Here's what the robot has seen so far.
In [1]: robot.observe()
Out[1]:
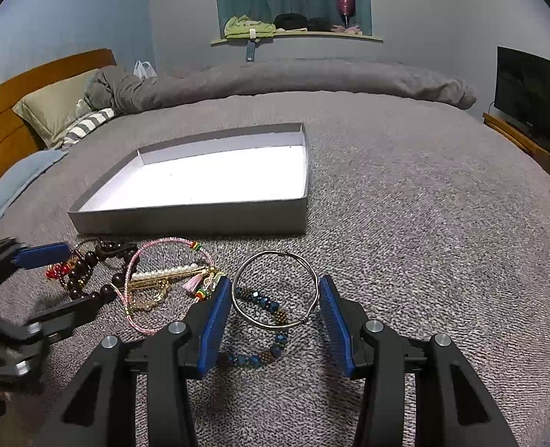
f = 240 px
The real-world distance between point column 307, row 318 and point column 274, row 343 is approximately 25 millimetres.
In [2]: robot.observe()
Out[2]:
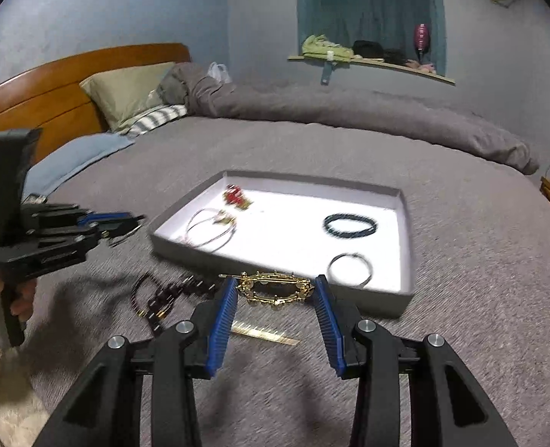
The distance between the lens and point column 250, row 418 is 120 millimetres.
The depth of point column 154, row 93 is 990 millimetres.
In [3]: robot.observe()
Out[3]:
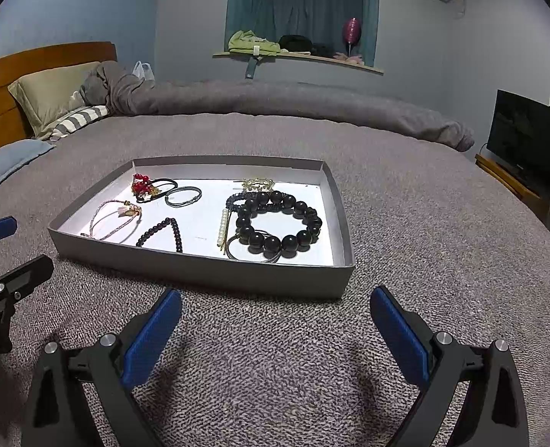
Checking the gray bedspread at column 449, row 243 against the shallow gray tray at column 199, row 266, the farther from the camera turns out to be the gray bedspread.
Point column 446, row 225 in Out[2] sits 279 millimetres from the camera.
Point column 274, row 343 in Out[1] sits 123 millimetres from the camera.
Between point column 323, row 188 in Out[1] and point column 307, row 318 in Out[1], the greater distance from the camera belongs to point column 323, row 188 in Out[1].
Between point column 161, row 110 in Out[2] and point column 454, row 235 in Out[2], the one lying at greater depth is point column 161, row 110 in Out[2].
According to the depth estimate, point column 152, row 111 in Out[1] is 792 millimetres from the camera.
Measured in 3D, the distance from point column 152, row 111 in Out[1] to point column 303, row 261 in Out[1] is 953 millimetres.
